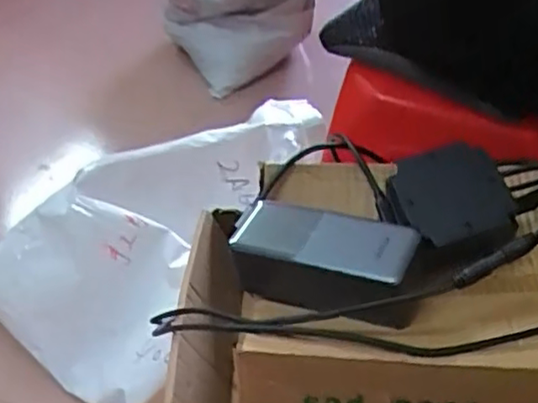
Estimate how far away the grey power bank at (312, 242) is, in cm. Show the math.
Opposite edges: (238, 220), (412, 259)
Actual size ≈ 12.3 cm
Size in pixels = √((412 − 238)² + (259 − 220)²) = 178 px
Focal length ≈ 660 px
Distance from the camera = focal length × actual size / size in pixels = 660 × 12.3 / 178 = 45.6 cm
